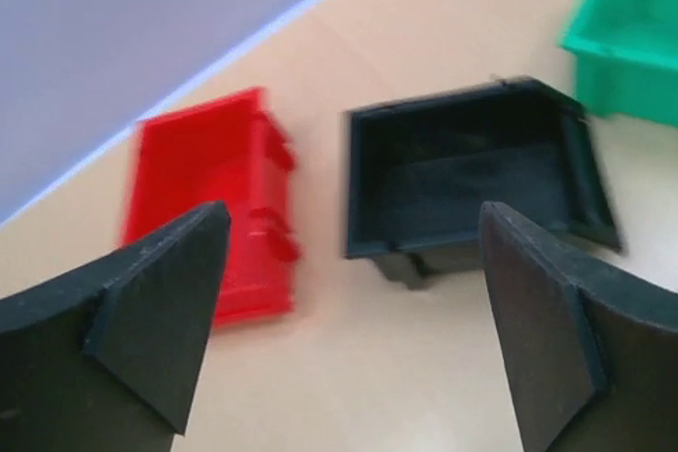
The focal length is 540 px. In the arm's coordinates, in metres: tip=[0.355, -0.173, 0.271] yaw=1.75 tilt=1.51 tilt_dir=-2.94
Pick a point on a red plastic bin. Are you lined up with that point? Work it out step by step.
Red plastic bin: pixel (218, 151)
Going straight down, the gripper lands at: (483, 398)
Gap right in the image ≈ -0.211 m
Gap up in the image ≈ 0.216 m
Image right, in the arm's axes = (cos(yaw), sin(yaw)) = (cos(1.75), sin(1.75)) = (-0.178, 0.984)
Image up, in the arm's axes = (-sin(yaw), cos(yaw)) = (-0.984, -0.178)
Move = gap right · image right + gap up · image up = -0.211 · (-0.178, 0.984) + 0.216 · (-0.984, -0.178) = (-0.175, -0.246) m
New position = tip + move = (0.355, -0.173) + (-0.175, -0.246) = (0.180, -0.419) m
Distance to move = √((-0.175)² + (-0.246)²) = 0.302 m
Lined up (within 0.02 m)? 0.302 ≥ 0.02, so no
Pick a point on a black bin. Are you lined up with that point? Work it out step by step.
Black bin: pixel (510, 141)
Going straight down, the gripper lands at: (483, 398)
Gap right in the image ≈ 0.047 m
Gap up in the image ≈ 0.186 m
Image right, in the arm's axes = (cos(yaw), sin(yaw)) = (cos(1.75), sin(1.75)) = (-0.178, 0.984)
Image up, in the arm's axes = (-sin(yaw), cos(yaw)) = (-0.984, -0.178)
Move = gap right · image right + gap up · image up = 0.047 · (-0.178, 0.984) + 0.186 · (-0.984, -0.178) = (-0.191, 0.013) m
New position = tip + move = (0.355, -0.173) + (-0.191, 0.013) = (0.164, -0.160) m
Distance to move = √((-0.191)² + 0.013²) = 0.191 m
Lined up (within 0.02 m)? 0.191 ≥ 0.02, so no
